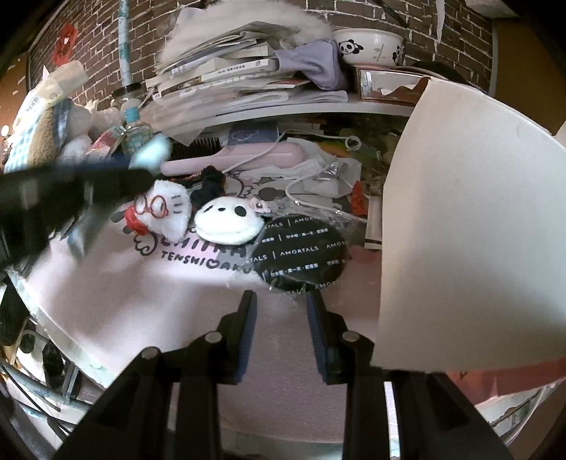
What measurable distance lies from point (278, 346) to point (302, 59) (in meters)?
0.35

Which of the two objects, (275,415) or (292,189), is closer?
(275,415)

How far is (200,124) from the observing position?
0.26 metres

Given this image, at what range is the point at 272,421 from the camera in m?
0.08

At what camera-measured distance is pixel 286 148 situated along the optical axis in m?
0.25

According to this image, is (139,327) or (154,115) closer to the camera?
(139,327)

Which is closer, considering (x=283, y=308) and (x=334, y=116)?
(x=283, y=308)

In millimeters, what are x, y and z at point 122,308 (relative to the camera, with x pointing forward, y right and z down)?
(128, -124, 54)

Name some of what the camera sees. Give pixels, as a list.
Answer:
- pink-and-white cardboard box (470, 230)

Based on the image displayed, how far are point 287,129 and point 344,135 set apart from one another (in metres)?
0.09

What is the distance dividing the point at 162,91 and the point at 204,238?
35.6 cm

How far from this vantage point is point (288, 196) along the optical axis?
0.22 metres

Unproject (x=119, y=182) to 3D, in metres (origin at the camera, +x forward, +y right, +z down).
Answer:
(0.071, -0.070, -0.024)

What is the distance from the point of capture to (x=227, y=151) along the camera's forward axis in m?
0.25

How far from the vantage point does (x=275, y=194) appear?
0.23m

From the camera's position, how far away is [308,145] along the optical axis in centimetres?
27.2

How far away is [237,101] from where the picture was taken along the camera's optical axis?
9.46 inches

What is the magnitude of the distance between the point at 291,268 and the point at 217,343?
0.234 ft
